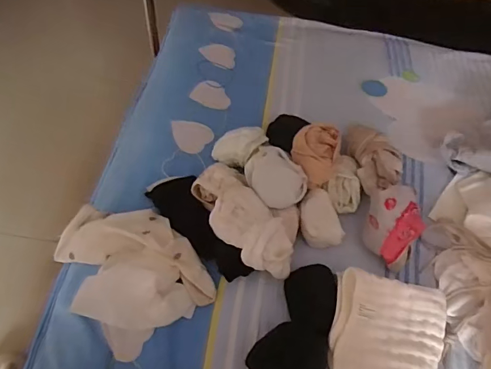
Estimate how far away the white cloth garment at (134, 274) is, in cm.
48.6
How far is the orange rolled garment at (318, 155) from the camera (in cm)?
55.6
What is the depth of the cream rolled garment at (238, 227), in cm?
51.4
